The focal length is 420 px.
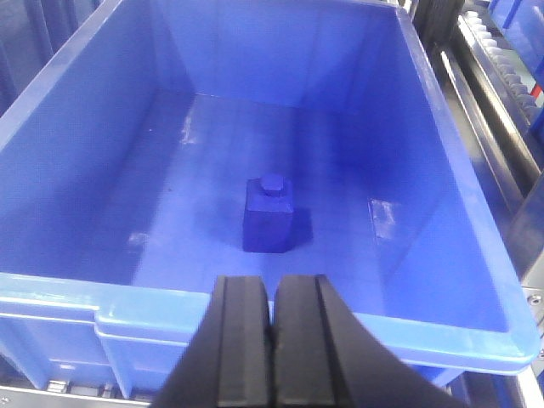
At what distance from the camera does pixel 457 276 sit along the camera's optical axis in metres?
0.30

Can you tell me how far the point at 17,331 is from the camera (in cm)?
25.4

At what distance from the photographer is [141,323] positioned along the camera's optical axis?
21.3cm

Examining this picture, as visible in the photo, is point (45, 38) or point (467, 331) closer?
point (467, 331)

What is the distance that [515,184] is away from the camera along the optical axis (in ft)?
1.87

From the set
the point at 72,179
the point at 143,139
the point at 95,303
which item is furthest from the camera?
the point at 143,139

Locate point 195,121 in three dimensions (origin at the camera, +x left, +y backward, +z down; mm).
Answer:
(108, -600, -98)

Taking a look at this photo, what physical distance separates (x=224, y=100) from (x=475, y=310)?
1.562ft

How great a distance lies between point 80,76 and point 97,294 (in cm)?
24.4

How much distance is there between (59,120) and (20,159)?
0.201ft

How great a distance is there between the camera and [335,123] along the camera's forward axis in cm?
63.4

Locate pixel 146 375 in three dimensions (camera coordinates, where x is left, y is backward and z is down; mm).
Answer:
(84, -284, 126)

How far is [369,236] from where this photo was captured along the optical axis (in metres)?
0.48

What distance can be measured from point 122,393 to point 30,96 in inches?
9.38

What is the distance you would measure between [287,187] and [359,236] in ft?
0.39

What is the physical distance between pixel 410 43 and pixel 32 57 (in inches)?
18.79

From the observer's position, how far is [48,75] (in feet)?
1.15

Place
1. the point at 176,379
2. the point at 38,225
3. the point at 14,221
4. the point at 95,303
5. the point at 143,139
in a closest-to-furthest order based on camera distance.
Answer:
the point at 176,379, the point at 95,303, the point at 14,221, the point at 38,225, the point at 143,139

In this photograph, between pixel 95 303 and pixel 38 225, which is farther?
pixel 38 225

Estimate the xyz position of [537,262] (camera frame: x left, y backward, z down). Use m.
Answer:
(-0.236, -0.373, 0.065)

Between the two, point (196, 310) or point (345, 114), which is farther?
point (345, 114)

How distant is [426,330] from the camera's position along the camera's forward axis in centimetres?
22.3

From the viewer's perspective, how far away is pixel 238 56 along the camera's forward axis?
23.80 inches
